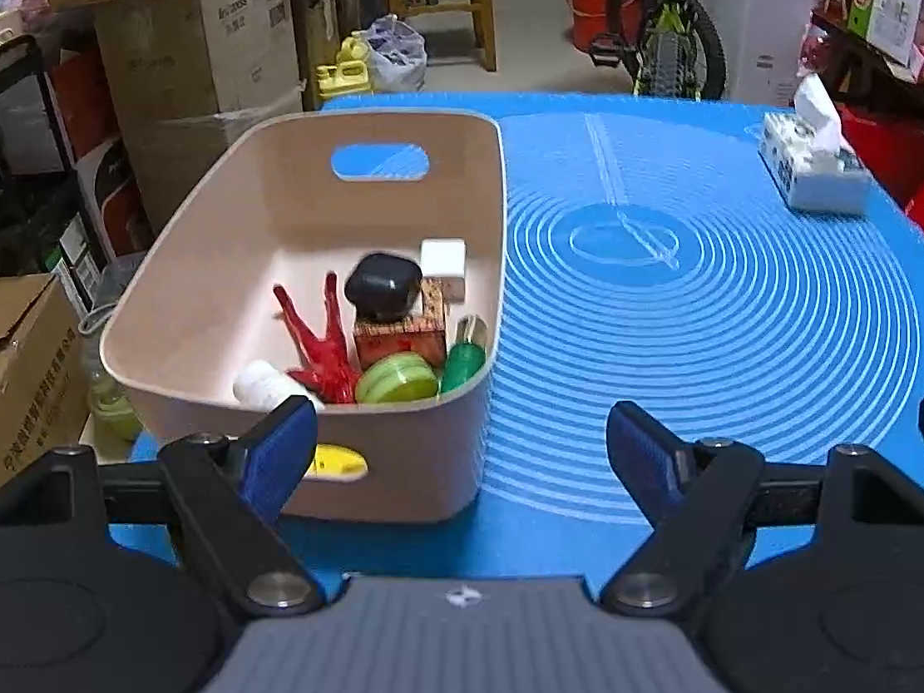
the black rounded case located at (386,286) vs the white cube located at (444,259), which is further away The white cube, it's more distant.
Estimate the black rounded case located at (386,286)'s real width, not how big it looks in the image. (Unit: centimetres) About 4.9 centimetres across.
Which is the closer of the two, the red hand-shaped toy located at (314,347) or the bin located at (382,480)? Going with the bin.
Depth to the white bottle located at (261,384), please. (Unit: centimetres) About 35.4 centimetres from the camera.
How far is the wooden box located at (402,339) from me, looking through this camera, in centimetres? Looks like 38.2 centimetres.
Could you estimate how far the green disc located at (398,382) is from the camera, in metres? Looks like 0.335 metres.
